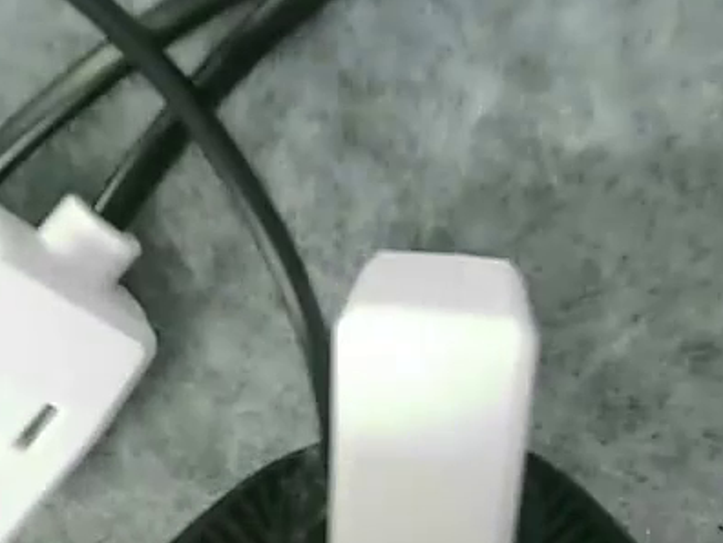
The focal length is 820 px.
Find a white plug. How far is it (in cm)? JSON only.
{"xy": [435, 348], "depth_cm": 9.1}
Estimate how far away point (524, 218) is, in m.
0.125
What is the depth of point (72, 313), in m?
0.107
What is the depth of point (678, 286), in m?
0.128
